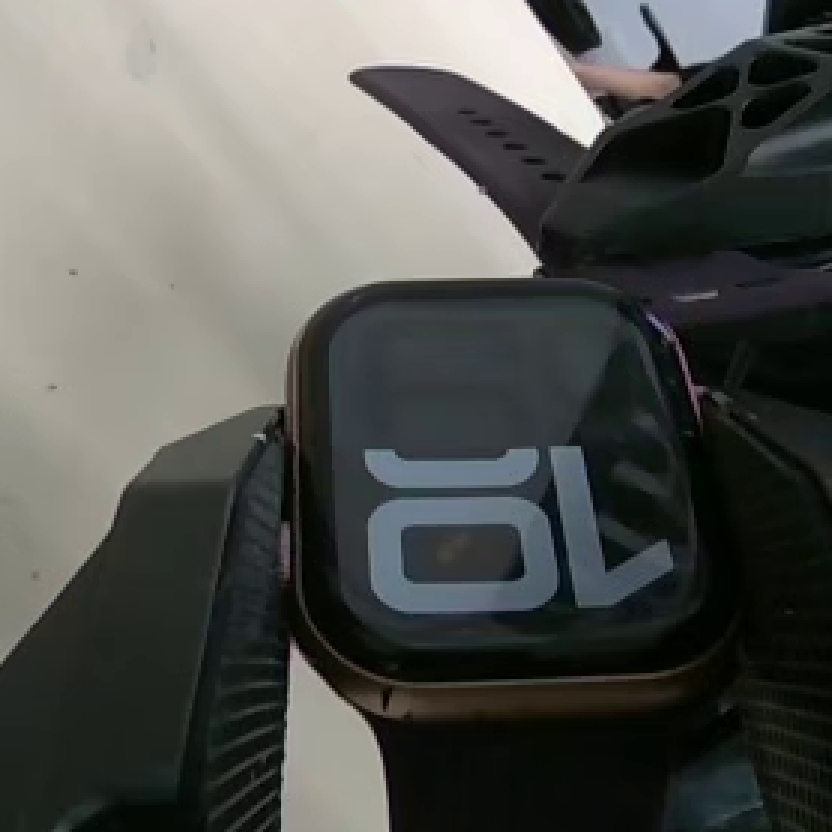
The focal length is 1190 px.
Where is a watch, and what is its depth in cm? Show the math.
Position in the image: (516, 582)
Edge pixels: (316, 666), (726, 659)
Span in pixels = sqrt((726 - 316)**2 + (666 - 659)**2) = 410 px
Actual span ~ 2.9 cm
Distance from the camera = focal length * actual span / span in pixels = 1190 * 2.9 / 410 = 8.4 cm
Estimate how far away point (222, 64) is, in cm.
32.2
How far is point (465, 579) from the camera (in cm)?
8.4
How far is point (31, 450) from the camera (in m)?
0.203
